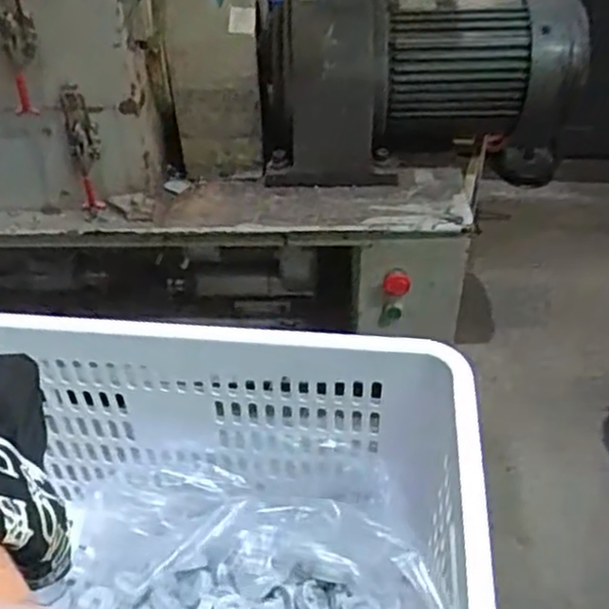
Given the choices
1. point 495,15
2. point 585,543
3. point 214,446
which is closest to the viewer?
point 214,446

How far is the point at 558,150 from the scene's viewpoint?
2028 millimetres

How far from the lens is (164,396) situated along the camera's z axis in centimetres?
68.9

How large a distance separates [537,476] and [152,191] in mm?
810

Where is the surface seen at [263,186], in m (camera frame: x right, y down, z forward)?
(-0.063, -0.184, 1.114)

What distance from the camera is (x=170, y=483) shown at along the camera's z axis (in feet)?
2.43

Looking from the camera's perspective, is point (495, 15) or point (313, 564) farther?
point (495, 15)

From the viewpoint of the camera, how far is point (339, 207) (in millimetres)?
1045

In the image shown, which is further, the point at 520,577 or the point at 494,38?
the point at 520,577

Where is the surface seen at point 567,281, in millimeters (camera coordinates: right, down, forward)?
(607, -53, 1691)

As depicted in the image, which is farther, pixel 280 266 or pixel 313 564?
pixel 280 266

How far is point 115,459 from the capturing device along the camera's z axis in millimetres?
756

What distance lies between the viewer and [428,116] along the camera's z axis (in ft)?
3.52

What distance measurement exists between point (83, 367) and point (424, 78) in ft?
2.12

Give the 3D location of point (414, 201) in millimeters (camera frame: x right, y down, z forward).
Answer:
(163, -154, 1077)

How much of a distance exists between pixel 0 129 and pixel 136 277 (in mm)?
539

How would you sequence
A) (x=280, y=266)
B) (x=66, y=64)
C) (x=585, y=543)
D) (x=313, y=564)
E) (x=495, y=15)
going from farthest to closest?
(x=280, y=266) > (x=585, y=543) > (x=495, y=15) > (x=66, y=64) > (x=313, y=564)

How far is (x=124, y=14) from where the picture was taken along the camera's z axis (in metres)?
0.92

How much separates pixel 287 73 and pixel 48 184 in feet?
1.34

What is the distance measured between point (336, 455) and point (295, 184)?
508mm

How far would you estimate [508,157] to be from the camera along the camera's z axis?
2.05 meters

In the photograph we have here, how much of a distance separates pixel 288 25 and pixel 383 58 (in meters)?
0.17

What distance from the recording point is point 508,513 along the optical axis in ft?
4.14
